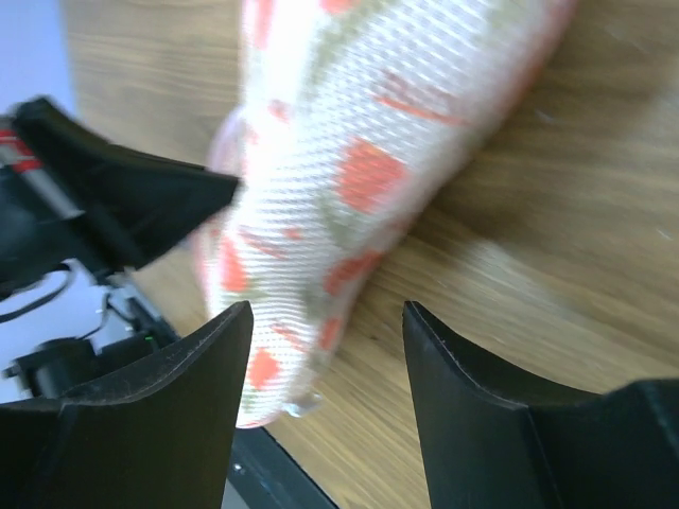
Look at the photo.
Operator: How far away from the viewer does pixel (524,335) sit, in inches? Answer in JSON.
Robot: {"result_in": 6.7}
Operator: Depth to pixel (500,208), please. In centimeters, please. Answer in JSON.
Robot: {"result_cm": 16.6}
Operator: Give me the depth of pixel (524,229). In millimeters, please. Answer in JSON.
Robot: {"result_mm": 161}
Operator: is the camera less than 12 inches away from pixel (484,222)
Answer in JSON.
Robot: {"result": true}
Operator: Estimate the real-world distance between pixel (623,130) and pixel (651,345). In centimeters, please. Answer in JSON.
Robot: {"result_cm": 7.2}
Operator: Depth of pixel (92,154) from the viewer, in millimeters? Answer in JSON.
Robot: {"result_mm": 217}
